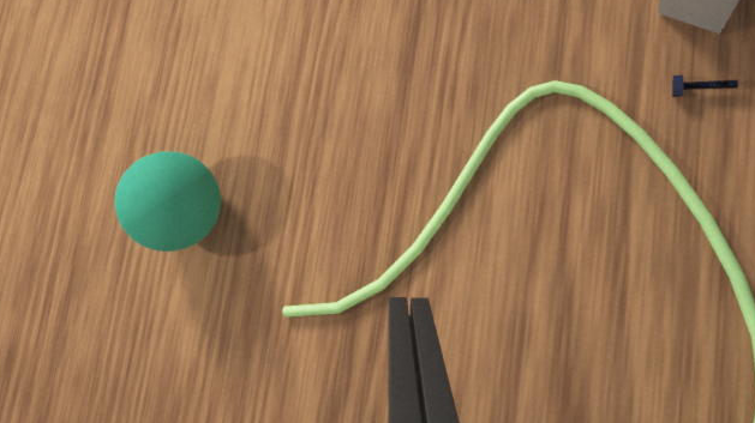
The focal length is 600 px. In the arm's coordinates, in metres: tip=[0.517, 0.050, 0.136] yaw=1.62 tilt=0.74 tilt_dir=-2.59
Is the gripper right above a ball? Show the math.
Ball: at (167, 201)
Where the gripper would land if lowered vertically: (493, 309)
Error right in the image ≈ -0.158 m
Error up in the image ≈ 0.053 m
Image right, in the arm's axes = (cos(yaw), sin(yaw)) = (cos(1.62), sin(1.62)) = (-0.049, 0.999)
Image up, in the arm's axes = (-sin(yaw), cos(yaw)) = (-0.999, -0.049)
Move = error right × image right + error up × image up = -0.158 × (-0.049, 0.999) + 0.053 × (-0.999, -0.049) = (-0.045, -0.160) m
Target = tip + move = (0.517, 0.050) + (-0.045, -0.160) = (0.472, -0.110) m
Distance to move = √((-0.045)² + (-0.160)²) = 0.166 m
Lined up (within 0.02 m)? 0.166 ≥ 0.02, so no
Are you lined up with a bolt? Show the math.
Bolt: at (700, 85)
Where the gripper would land if lowered vertically: (493, 309)
Error right in the image ≈ 0.096 m
Error up in the image ≈ 0.097 m
Image right, in the arm's axes = (cos(yaw), sin(yaw)) = (cos(1.62), sin(1.62)) = (-0.049, 0.999)
Image up, in the arm's axes = (-sin(yaw), cos(yaw)) = (-0.999, -0.049)
Move = error right × image right + error up × image up = 0.096 × (-0.049, 0.999) + 0.097 × (-0.999, -0.049) = (-0.102, 0.091) m
Target = tip + move = (0.517, 0.050) + (-0.102, 0.091) = (0.415, 0.141) m
Distance to move = √((-0.102)² + 0.091²) = 0.137 m
Lined up (within 0.02 m)? 0.137 ≥ 0.02, so no
